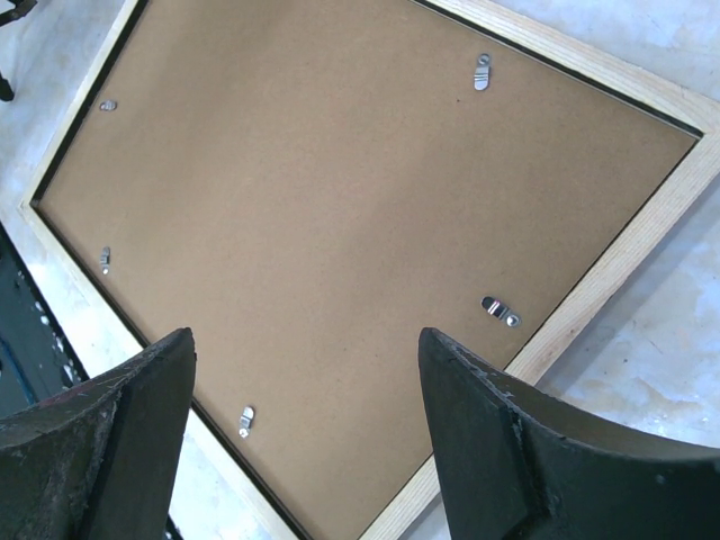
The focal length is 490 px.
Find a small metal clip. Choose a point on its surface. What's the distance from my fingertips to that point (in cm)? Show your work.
Where the fingertips would meet: at (306, 340), depth ≈ 14.9 cm
Small metal clip: at (483, 68), depth ≈ 28.3 cm
Forward = object depth - fingertip depth = 28.3 - 14.9 = 13.4 cm
Right of the fingertips ≈ 9.9 cm
Down from the fingertips ≈ -14.1 cm
Total distance = √(forward² + right² + down²) = √(13.4² + 9.9² + (-14.1)²) = 21.8 cm
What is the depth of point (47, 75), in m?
0.494
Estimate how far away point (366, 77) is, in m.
0.324
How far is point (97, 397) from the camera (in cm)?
9.1
